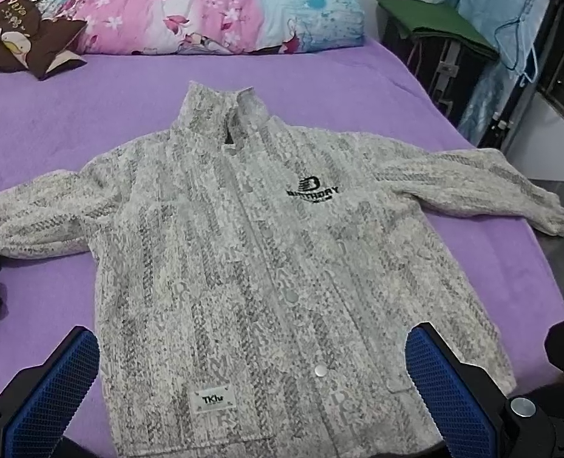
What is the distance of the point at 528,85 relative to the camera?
3.081ft

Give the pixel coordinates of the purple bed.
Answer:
[61, 126]

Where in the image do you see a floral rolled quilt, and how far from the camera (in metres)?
(133, 11), 0.975 metres

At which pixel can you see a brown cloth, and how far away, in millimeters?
(19, 40), 853 millimeters

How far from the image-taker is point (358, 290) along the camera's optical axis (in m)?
0.505

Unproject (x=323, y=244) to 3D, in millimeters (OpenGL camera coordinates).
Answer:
(60, -22, -544)

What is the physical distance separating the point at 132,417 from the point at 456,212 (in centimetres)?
58.2

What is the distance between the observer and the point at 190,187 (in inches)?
23.06

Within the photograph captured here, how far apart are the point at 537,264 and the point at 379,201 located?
0.305 metres

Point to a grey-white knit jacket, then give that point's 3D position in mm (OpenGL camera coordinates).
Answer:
[249, 272], at (-43, -58, -493)

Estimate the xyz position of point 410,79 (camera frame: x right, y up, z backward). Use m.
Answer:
(0.384, 0.437, -1.007)

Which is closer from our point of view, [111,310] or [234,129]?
[111,310]

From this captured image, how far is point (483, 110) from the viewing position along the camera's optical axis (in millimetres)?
1157

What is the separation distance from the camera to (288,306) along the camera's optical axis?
18.71 inches

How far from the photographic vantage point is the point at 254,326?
0.448m

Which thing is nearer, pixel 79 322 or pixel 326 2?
pixel 79 322

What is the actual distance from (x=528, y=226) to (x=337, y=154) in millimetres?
391

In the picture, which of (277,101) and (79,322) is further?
(277,101)

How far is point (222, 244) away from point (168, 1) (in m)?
0.941

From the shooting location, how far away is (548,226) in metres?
0.610

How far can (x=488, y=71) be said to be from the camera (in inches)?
42.98
